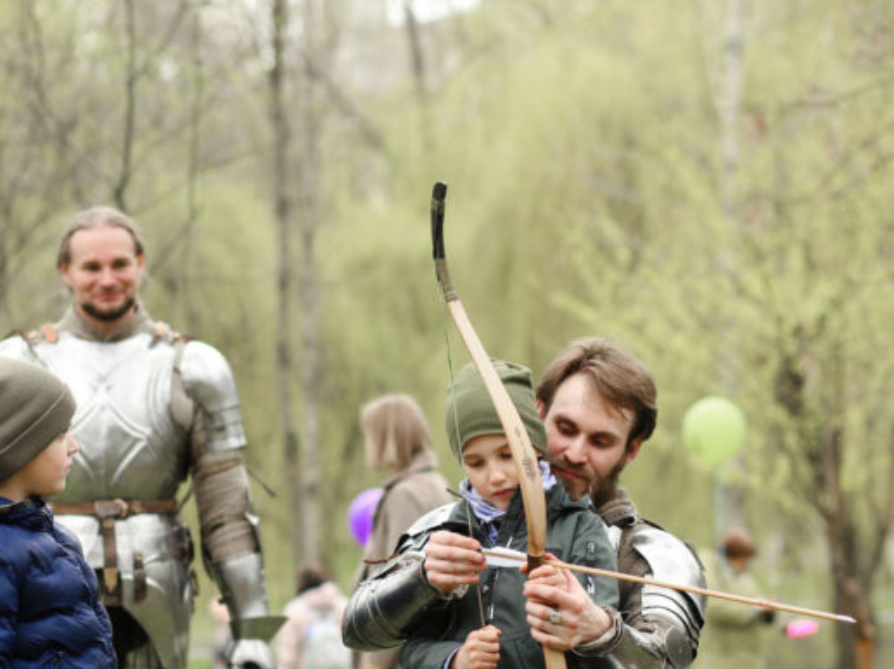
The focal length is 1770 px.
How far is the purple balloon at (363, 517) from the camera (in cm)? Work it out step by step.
Edges: (374, 488), (357, 546)
True size ≈ 31.0 cm
Size in pixels = sqrt((374 - 357)^2 + (546 - 488)^2) = 60 px
Distance from the camera = focal length * true size / size in pixels = 1770 * 31.0 / 60 = 914.5 cm
